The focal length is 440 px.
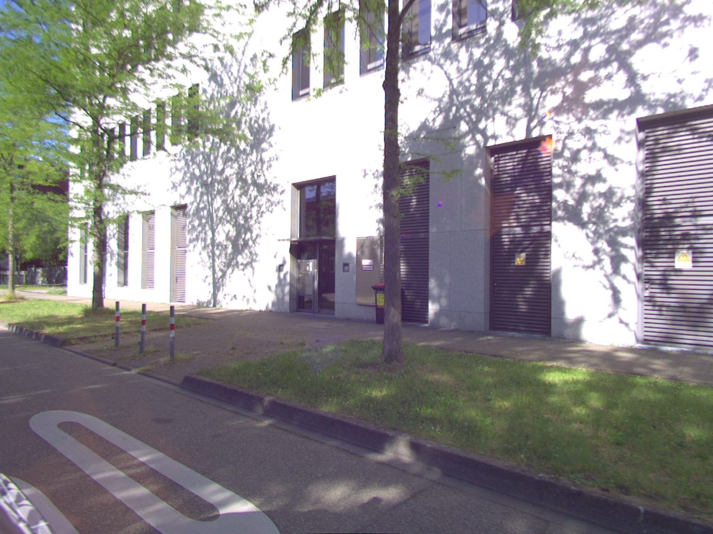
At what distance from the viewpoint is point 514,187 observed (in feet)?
33.2

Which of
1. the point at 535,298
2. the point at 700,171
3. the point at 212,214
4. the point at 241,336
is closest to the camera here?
the point at 700,171

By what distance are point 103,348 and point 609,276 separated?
10688 millimetres

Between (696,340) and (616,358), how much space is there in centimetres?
151

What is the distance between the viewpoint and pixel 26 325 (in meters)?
13.1

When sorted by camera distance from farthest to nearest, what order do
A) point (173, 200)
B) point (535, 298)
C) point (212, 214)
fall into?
point (173, 200)
point (212, 214)
point (535, 298)

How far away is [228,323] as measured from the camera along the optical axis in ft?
43.5

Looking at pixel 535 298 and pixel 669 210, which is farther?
pixel 535 298

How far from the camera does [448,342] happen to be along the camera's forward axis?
9.32m

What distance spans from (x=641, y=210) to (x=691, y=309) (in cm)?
195

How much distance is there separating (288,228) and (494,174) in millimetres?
7102

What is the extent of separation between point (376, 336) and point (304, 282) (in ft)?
17.4

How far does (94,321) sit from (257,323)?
16.7 feet

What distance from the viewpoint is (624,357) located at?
25.4ft

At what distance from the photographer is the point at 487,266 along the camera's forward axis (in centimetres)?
1032

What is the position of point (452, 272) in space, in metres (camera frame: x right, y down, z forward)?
(2.32, 0.12, 10.82)

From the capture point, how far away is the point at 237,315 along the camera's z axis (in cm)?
1563

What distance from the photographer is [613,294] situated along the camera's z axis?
28.0ft

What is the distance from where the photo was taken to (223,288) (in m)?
17.3

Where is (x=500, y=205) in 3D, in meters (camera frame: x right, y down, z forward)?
(3.33, -1.40, 10.35)

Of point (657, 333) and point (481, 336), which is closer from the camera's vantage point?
point (657, 333)

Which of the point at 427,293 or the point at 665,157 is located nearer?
the point at 665,157

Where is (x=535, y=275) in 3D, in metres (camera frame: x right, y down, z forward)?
(3.92, 0.17, 9.76)
